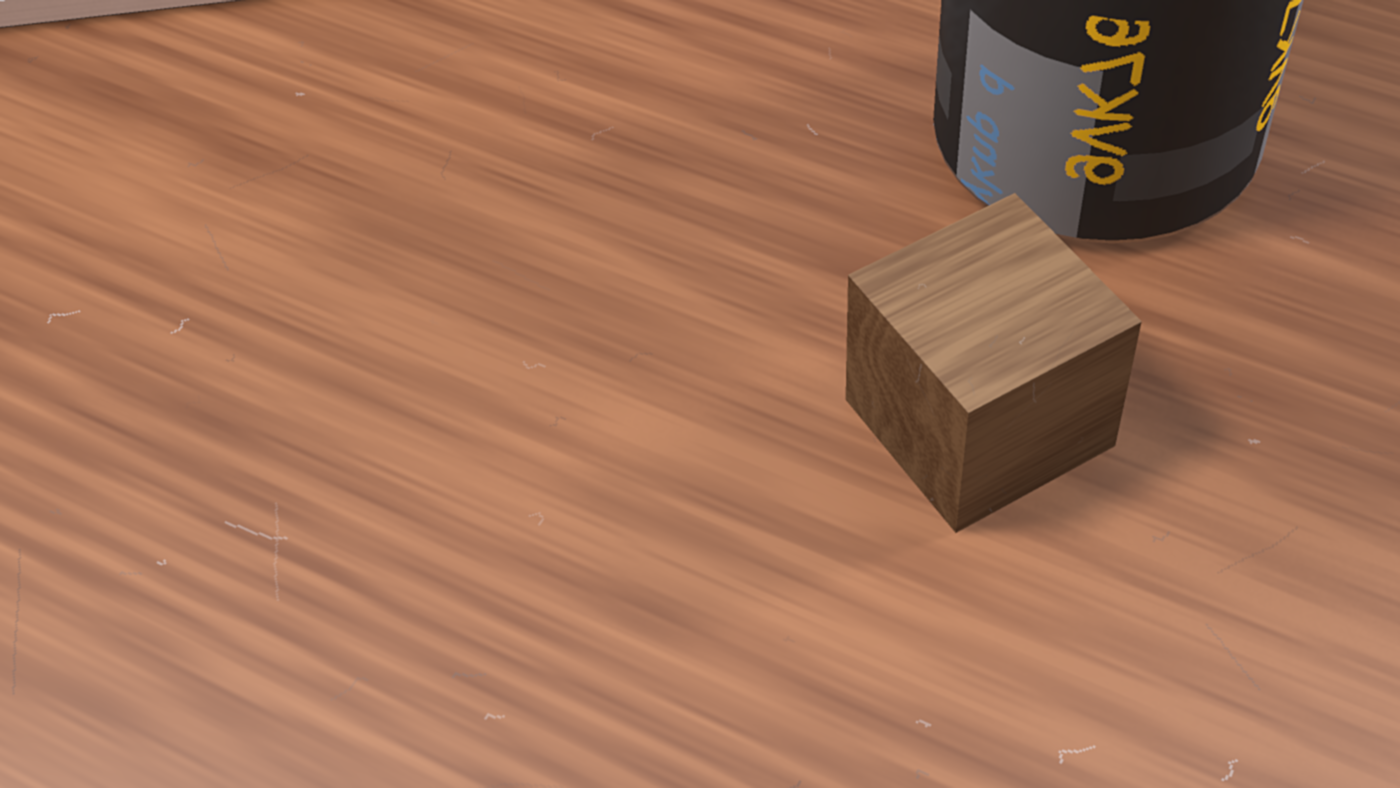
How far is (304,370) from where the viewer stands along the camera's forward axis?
40.2 centimetres

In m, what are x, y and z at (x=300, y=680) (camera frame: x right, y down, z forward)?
(-0.075, 0.054, 0.356)

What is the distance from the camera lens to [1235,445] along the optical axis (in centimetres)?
37.9

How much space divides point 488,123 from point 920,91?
0.334ft

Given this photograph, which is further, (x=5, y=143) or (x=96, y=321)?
(x=5, y=143)

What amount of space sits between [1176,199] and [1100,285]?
5.5 cm

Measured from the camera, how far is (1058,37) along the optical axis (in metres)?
0.368

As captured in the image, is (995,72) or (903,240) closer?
(995,72)

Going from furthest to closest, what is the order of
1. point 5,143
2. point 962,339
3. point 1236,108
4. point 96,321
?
1. point 5,143
2. point 96,321
3. point 1236,108
4. point 962,339

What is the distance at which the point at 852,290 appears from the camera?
36.1cm

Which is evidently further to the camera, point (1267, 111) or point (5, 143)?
point (5, 143)

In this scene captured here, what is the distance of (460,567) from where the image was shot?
1.214 ft

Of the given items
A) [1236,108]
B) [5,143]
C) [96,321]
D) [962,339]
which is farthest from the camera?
[5,143]

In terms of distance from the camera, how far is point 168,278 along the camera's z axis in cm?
42.0

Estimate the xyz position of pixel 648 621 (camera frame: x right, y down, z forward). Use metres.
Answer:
(-0.010, 0.043, 0.361)

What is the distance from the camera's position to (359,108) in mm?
451

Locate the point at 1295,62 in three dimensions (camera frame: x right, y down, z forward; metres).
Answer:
(0.140, -0.078, 0.445)

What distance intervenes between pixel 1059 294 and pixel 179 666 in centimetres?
18.0

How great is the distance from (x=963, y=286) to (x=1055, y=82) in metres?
0.051

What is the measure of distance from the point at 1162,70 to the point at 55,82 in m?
0.264

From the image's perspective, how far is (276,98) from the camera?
0.454m

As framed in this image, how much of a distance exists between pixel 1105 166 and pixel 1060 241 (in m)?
0.036

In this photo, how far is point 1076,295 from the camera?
1.161ft
